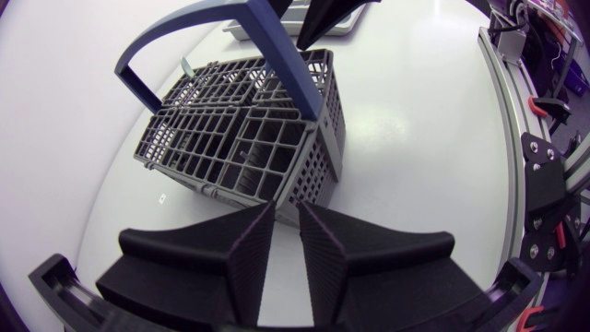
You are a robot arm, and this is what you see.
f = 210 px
distance camera to the spot at 110,123: 483 millimetres
farther target (the spot at 393,182, the spot at 374,68): the spot at 374,68
the spot at 250,69 distance to camera: 198 millimetres
est. distance the spot at 110,123 to the spot at 374,68: 725 millimetres
farther from camera (the spot at 186,144 vs the spot at 202,35): the spot at 202,35
measured depth of the spot at 171,46: 607 millimetres
Euclidean the spot at 250,69–the spot at 202,35: 699 millimetres
